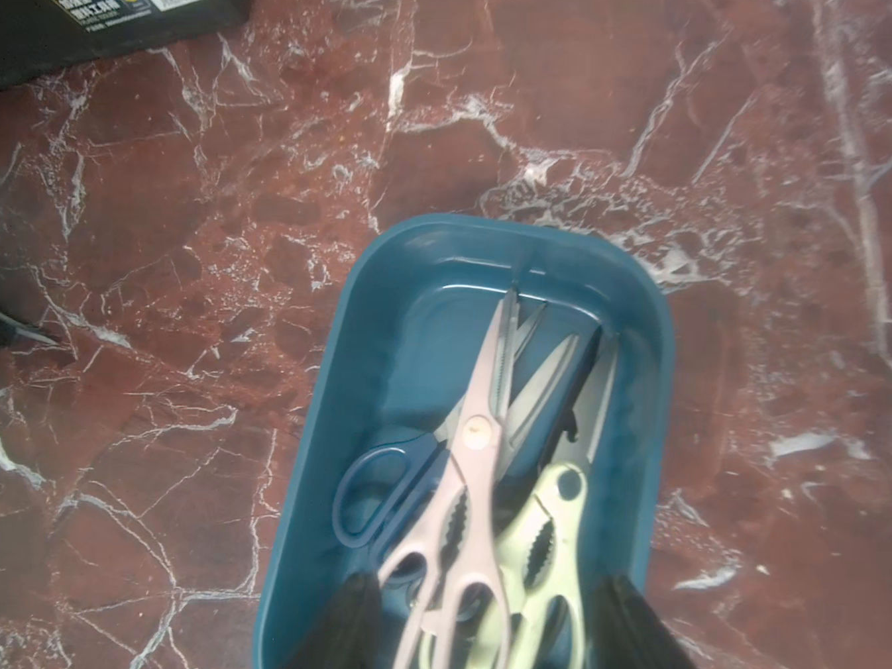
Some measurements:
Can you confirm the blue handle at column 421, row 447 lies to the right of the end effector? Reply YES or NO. NO
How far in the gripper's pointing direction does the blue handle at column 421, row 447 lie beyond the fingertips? 136 millimeters
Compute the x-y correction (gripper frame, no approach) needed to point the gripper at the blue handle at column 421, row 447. left by 36 millimeters and down by 73 millimeters
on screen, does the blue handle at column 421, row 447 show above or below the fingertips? above
